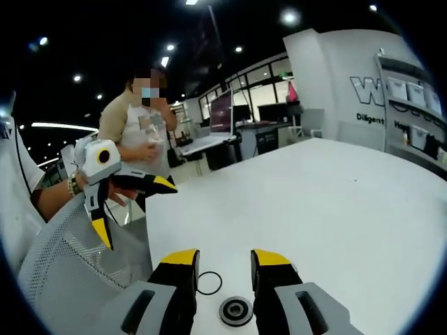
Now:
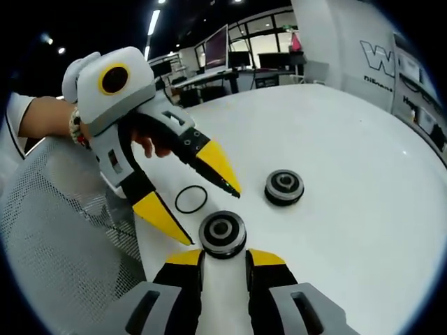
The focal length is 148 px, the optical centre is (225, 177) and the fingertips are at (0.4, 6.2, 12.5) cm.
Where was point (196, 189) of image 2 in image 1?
[213, 275]
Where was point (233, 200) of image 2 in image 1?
[243, 285]
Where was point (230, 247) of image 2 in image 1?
[242, 321]
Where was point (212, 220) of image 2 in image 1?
[229, 304]
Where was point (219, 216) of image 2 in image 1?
[234, 300]
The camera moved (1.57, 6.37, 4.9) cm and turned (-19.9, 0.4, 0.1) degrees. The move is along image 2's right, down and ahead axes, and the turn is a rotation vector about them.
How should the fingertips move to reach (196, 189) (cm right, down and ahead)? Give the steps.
Same point in image 1: (213, 275)
Lens distortion: too large to triangulate
Depth: about 19.1 cm
Right of the camera = (x - centre x) * depth / focal length = (196 - 225) * 19.1 / 148 = -3.7 cm
Down from the camera = (y - centre y) * depth / focal length = (189 - 177) * 19.1 / 148 = 1.5 cm
From the fingertips = (right, down, depth) - fingertips = (-3.7, 1.5, 19.1) - (0.4, 6.2, 12.5) = (-4.1, -4.7, 6.6) cm
Between the fingers? no
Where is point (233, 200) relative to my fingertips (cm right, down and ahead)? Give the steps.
Same point in image 1: (243, 285)
Lens distortion: too large to triangulate
Depth: about 16.8 cm
Right of the camera = (x - centre x) * depth / focal length = (233 - 225) * 16.8 / 148 = 0.9 cm
Down from the camera = (y - centre y) * depth / focal length = (200 - 177) * 16.8 / 148 = 2.6 cm
From the fingertips = (right, down, depth) - fingertips = (0.9, 2.6, 16.8) - (0.4, 6.2, 12.5) = (0.5, -3.6, 4.3) cm
Between the fingers? no
